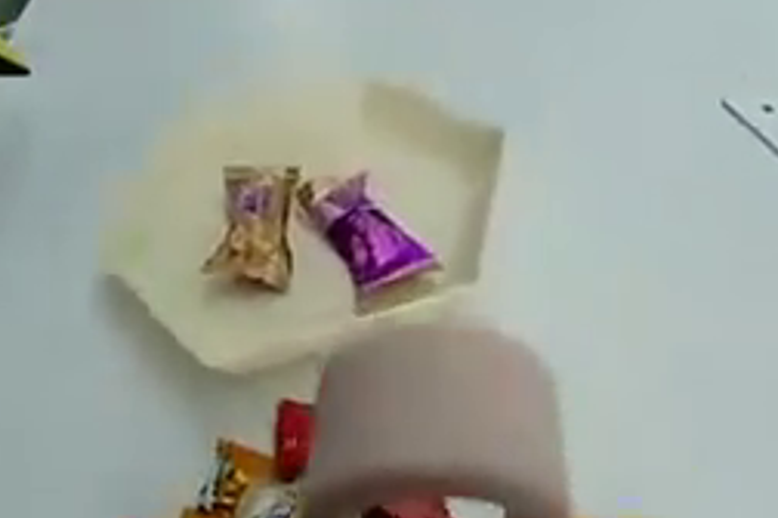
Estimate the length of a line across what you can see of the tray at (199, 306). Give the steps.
Physical span ≈ 21.1 cm
Edges: (119, 279), (502, 148)
Apparent span = sqrt((502 - 119)^2 + (279 - 148)^2) = 405 px
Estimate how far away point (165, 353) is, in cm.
29.7
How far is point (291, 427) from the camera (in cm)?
25.1
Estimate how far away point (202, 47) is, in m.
0.521
